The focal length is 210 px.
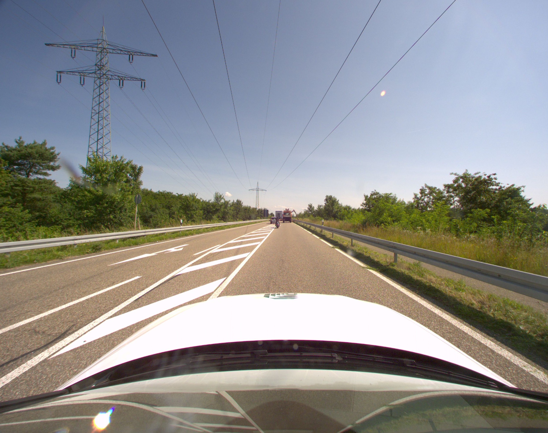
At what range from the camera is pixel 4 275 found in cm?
543

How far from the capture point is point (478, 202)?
641 inches

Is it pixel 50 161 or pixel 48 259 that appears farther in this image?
pixel 50 161

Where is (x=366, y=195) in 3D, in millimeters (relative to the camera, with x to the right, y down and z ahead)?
(16539, -3690, 38130)

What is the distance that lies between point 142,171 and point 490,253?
23.3m

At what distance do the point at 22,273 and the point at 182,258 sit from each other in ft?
13.2

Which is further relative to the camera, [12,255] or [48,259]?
[48,259]

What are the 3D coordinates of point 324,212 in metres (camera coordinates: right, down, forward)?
(12.23, -0.63, 53.45)

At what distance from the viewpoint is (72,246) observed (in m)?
8.37

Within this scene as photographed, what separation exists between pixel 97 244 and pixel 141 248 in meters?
1.73

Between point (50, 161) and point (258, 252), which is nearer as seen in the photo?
point (258, 252)

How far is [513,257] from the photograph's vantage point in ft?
19.4

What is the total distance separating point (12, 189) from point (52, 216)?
51.9 ft

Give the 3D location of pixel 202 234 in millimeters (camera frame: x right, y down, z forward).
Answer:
(-6540, 1658, 17856)

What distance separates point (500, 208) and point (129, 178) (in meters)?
29.7

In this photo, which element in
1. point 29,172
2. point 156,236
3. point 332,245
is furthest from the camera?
point 29,172

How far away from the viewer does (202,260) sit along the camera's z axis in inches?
291

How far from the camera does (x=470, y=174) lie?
18.5m

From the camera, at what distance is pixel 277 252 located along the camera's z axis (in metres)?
8.72

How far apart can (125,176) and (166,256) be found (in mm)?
11637

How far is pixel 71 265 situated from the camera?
664cm

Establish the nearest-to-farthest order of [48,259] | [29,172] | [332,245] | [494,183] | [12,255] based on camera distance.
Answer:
[12,255] → [48,259] → [332,245] → [494,183] → [29,172]

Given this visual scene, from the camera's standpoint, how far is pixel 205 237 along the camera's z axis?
1532 cm
